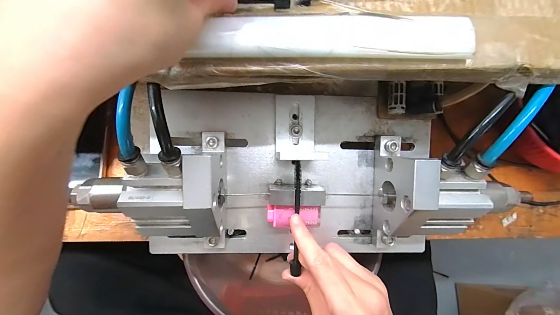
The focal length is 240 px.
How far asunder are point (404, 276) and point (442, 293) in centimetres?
77.1

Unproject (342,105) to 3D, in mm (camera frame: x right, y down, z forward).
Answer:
(62, -52, 241)

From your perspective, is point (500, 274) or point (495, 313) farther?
point (500, 274)

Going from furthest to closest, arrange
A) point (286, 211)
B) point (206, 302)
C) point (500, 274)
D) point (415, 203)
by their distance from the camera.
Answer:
1. point (500, 274)
2. point (206, 302)
3. point (286, 211)
4. point (415, 203)

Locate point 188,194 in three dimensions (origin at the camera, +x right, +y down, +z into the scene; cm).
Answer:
(-6.3, 2.6, 16.8)

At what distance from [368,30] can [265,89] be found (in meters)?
0.123

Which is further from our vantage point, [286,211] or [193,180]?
[286,211]

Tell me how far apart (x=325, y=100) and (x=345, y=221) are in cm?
12.2

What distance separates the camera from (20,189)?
0.098 metres

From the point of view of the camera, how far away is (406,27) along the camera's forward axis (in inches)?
5.94

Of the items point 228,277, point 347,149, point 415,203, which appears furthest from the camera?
point 228,277

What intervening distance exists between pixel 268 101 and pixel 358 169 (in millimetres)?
111

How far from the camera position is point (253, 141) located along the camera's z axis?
0.777ft

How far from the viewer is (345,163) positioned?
243mm

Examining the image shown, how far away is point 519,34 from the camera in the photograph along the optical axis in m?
0.162

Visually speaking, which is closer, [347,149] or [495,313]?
[347,149]

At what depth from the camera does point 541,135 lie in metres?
0.261

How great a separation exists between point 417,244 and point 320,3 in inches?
9.51

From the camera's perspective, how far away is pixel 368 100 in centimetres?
24.2

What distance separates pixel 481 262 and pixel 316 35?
4.687ft

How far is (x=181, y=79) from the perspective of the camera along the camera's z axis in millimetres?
161

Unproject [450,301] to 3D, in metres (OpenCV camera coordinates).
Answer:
(0.655, 0.554, 0.936)

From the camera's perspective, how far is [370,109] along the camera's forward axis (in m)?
0.242
